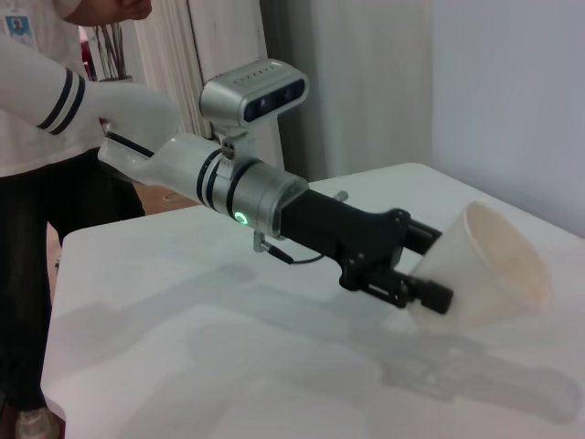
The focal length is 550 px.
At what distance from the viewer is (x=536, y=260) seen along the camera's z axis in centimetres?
42.8

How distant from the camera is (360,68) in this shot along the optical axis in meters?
1.32

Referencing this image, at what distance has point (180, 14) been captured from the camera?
8.311 feet

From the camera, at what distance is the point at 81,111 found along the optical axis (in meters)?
0.46

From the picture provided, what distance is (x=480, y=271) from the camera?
1.252 ft

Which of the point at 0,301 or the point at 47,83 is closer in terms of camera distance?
the point at 47,83

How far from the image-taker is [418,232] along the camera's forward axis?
0.44 m

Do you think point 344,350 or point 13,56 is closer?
point 13,56

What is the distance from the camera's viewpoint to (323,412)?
1.466 feet

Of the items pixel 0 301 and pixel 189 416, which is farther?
pixel 0 301

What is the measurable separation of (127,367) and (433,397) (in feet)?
0.91

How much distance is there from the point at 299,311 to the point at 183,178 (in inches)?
7.89

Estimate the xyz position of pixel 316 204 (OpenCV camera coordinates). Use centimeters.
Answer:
(1.5, -1.3, 44.9)

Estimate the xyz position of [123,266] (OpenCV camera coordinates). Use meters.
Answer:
(-0.225, 0.059, 0.716)

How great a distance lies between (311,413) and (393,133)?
87.6 centimetres

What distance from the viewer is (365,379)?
48.0cm

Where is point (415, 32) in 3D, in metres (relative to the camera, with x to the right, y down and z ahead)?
(0.221, -0.357, 1.056)

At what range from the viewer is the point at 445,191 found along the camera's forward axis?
0.88 meters

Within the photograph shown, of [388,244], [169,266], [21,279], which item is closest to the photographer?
[388,244]

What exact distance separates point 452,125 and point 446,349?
21.53 inches

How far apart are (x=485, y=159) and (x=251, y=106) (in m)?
0.58

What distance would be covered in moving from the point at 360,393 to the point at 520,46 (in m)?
0.55

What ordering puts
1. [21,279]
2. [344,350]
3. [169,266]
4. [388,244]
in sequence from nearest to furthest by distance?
[388,244] → [344,350] → [169,266] → [21,279]
